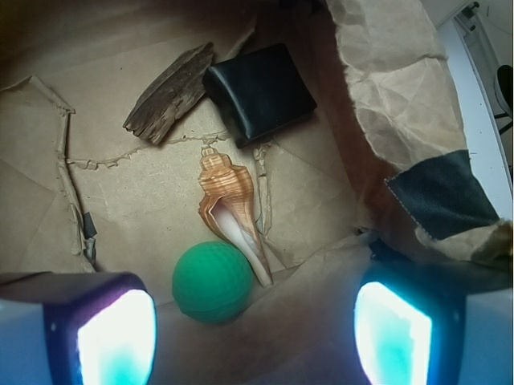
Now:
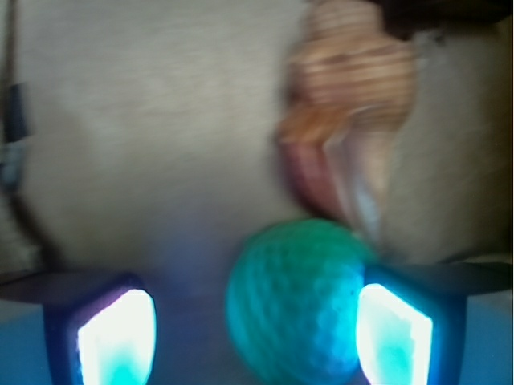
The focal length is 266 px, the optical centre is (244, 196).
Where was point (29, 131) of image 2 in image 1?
[95, 229]
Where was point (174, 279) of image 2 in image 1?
[170, 287]
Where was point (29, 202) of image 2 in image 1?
[98, 262]
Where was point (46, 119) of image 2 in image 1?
[102, 223]
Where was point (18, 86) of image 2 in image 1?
[86, 211]
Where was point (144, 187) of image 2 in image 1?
[149, 245]
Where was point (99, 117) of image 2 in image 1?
[125, 218]
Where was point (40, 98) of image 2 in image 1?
[98, 214]
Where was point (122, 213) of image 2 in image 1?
[141, 259]
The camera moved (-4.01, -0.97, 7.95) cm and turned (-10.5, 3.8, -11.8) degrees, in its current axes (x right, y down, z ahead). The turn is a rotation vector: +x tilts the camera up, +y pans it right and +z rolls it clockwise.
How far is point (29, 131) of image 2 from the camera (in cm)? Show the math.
Match in image 1: (95, 229)
Lens distortion: too large to triangulate
Estimated depth ≈ 6.4 cm
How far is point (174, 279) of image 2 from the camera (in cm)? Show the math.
Match in image 1: (170, 287)
Lens distortion: small
With the camera's turn undone = (170, 287) rotated by (10.5, -3.8, 11.8) degrees = (142, 219)
Shift in y = 219 − 279 = -60 px
Pixels from centre = 219 − 196 = 23 px
Depth = (focal length × move down − pixels from centre × move ahead) ÷ shift = (266 × (-0.97) − 23 × 7.95) ÷ (-60) = (-258.02 − 182.85) ÷ (-60) = -440.87 ÷ (-60) = 7.3 cm
